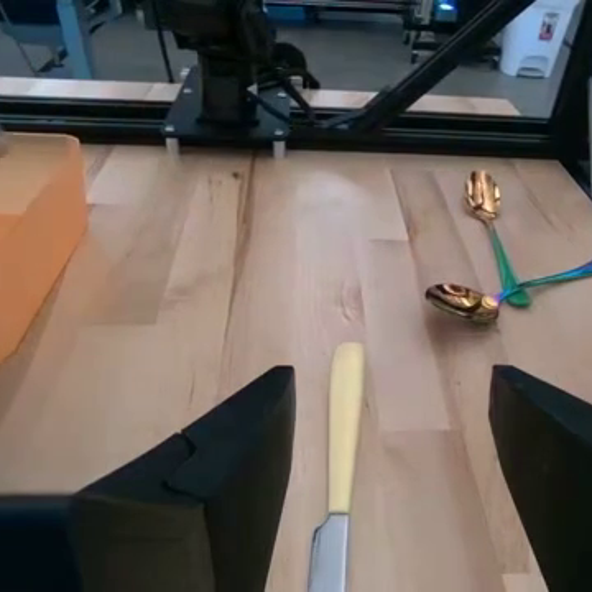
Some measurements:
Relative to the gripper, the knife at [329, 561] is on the left.
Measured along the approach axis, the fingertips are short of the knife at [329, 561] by nine centimetres.
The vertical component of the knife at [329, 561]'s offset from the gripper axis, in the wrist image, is thirteen centimetres down.
